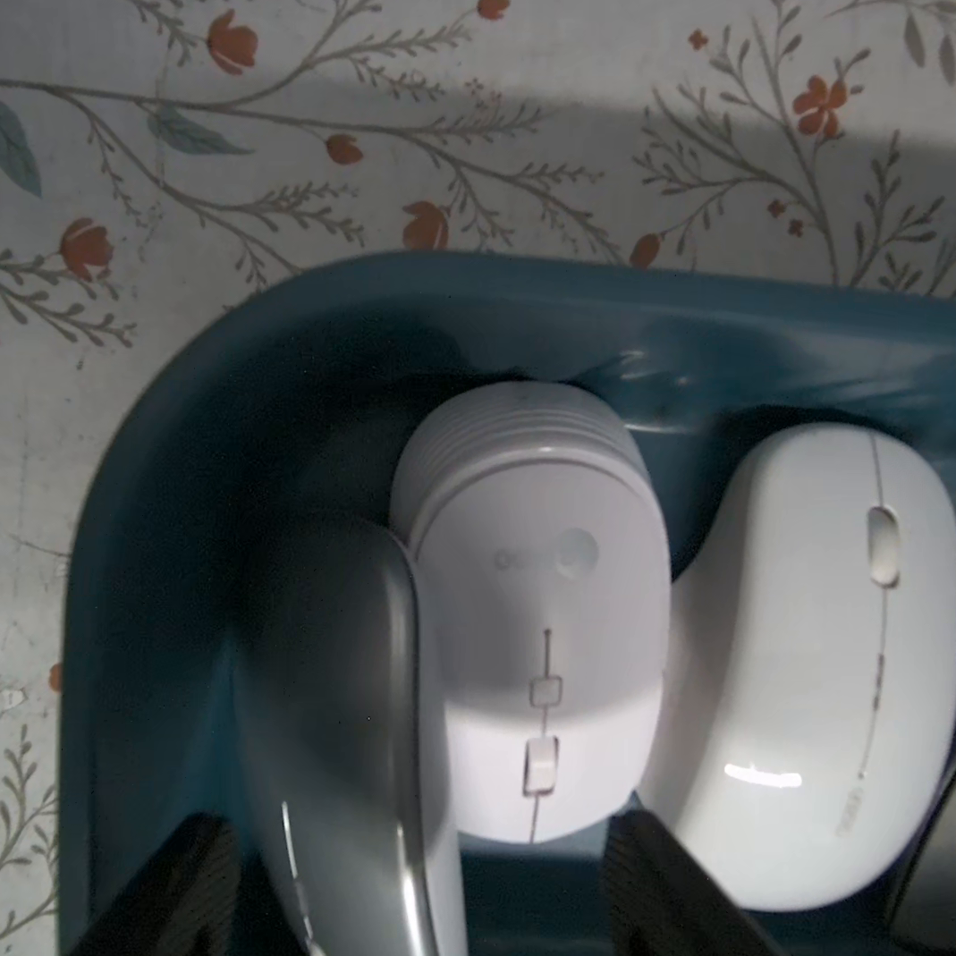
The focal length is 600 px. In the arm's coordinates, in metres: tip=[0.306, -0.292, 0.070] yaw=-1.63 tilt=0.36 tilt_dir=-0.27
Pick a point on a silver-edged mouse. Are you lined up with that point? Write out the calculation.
Silver-edged mouse: at (352, 754)
Going straight down, the gripper lands at: (408, 815)
Offset right in the image ≈ -0.010 m
Offset up in the image ≈ 0.008 m
Image right, in the arm's axes = (cos(yaw), sin(yaw)) = (cos(-1.63), sin(-1.63)) = (-0.059, -0.998)
Image up, in the arm's axes = (-sin(yaw), cos(yaw)) = (0.998, -0.059)
Move = offset right * image right + offset up * image up = -0.010 * (-0.059, -0.998) + 0.008 * (0.998, -0.059) = (0.009, 0.010) m
Target = tip + move = (0.306, -0.292) + (0.009, 0.010) = (0.315, -0.282) m
Length of the move = sqrt(0.009^2 + 0.010^2) = 0.013 m
Lined up (within 0.02 m)? 0.013 < 0.02, so yes
